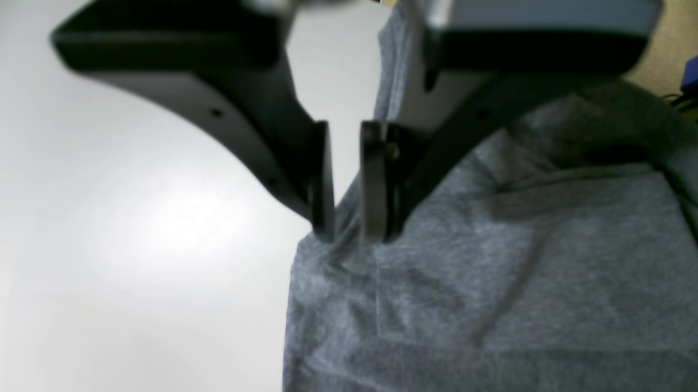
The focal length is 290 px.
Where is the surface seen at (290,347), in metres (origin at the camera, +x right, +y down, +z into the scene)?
(-0.041, 0.104, 0.201)

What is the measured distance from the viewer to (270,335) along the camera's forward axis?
8.39 inches

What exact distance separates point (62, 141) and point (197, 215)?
14.4 cm

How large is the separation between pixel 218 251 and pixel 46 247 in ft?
0.544

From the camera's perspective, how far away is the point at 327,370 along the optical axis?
0.196 m

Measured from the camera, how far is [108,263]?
0.239 meters

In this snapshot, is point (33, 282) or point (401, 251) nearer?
point (401, 251)

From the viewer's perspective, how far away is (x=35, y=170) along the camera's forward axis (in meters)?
0.255

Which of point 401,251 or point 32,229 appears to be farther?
point 32,229

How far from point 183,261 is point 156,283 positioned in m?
0.029

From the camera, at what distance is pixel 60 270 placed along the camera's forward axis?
248mm

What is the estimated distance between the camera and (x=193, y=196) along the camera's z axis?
8.92 inches

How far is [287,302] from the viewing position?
0.211 metres

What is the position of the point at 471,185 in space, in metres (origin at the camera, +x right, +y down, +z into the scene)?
(0.072, -0.007, 0.174)

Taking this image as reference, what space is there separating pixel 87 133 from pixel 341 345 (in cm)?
26.6

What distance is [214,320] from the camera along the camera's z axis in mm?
221

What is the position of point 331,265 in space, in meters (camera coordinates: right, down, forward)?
(-0.012, 0.046, 0.192)

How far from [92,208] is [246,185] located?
0.448ft

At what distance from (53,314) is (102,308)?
2.24 inches

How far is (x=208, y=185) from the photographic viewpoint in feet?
0.737
